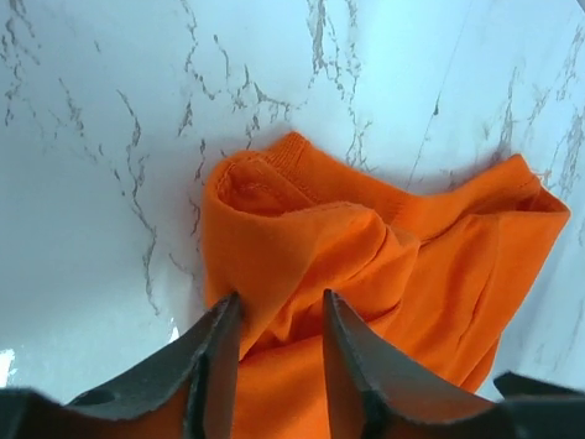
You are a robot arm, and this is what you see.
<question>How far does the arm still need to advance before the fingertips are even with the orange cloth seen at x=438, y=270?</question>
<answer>About 62 mm</answer>
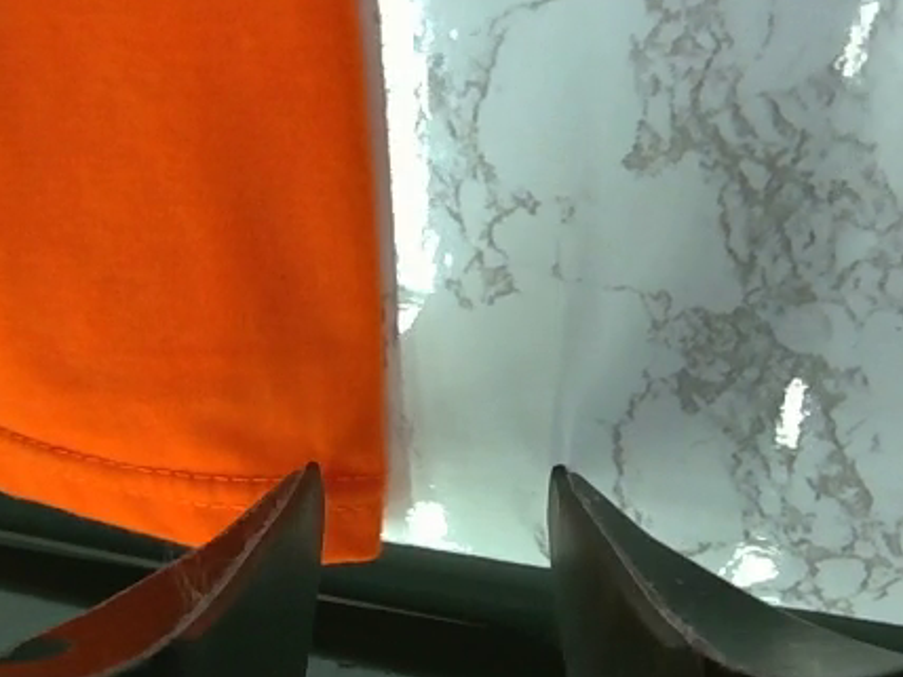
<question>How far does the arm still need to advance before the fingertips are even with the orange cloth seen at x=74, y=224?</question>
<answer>About 42 mm</answer>
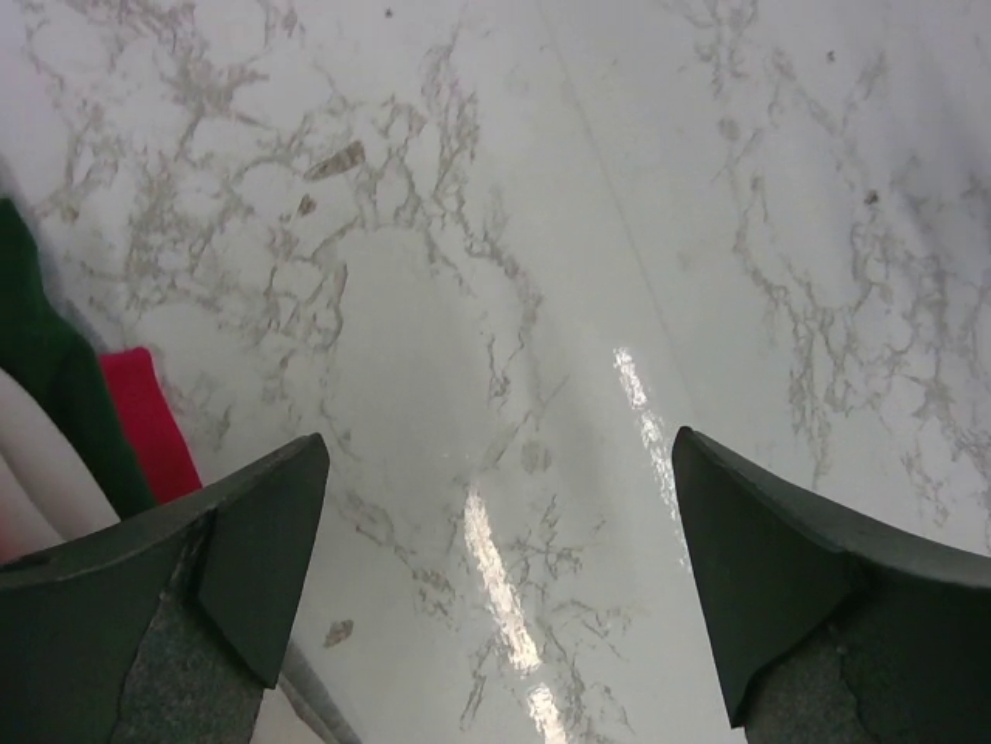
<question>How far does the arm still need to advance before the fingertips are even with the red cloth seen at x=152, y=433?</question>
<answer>About 19 mm</answer>
